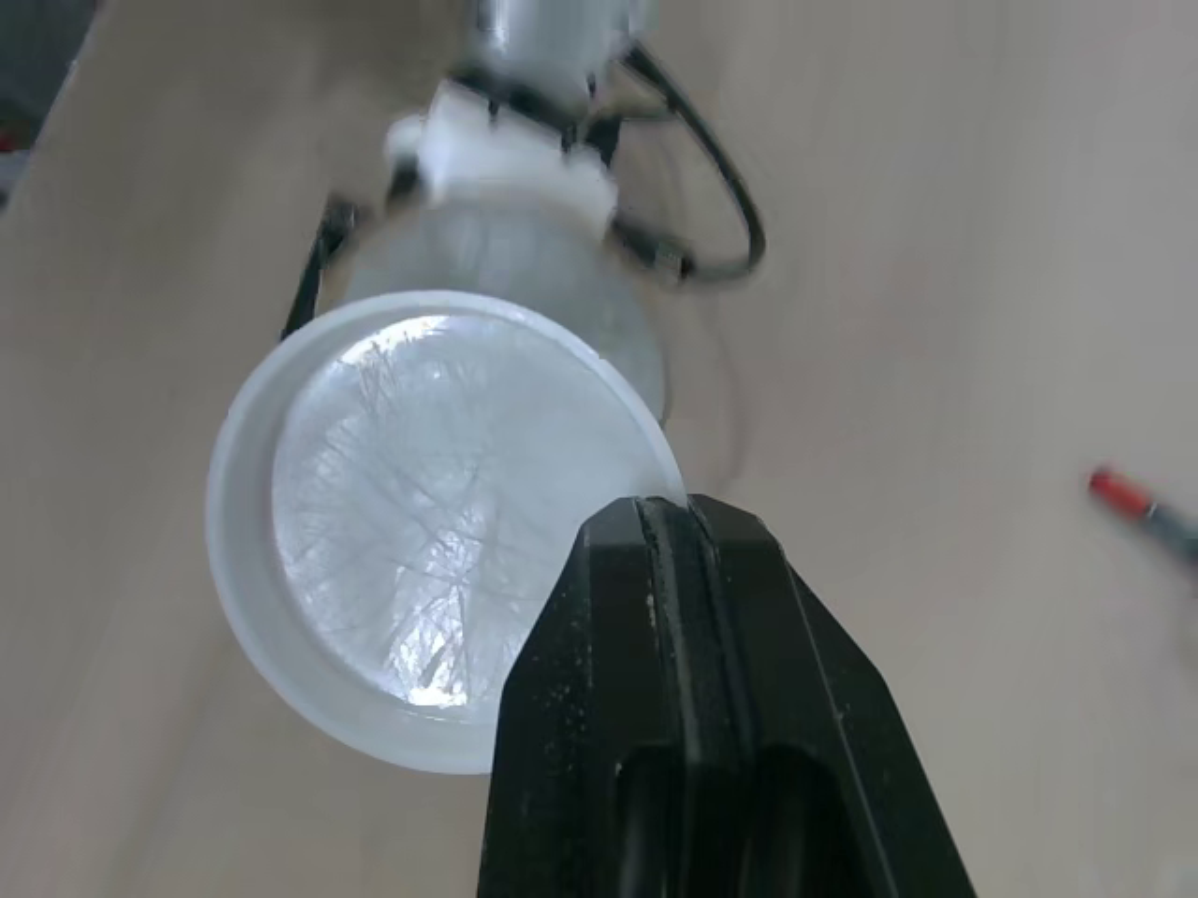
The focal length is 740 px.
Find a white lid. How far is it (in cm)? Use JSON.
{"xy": [414, 463], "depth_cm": 11.4}
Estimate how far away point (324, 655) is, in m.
0.114
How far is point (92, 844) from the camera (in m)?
0.216
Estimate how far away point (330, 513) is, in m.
0.114
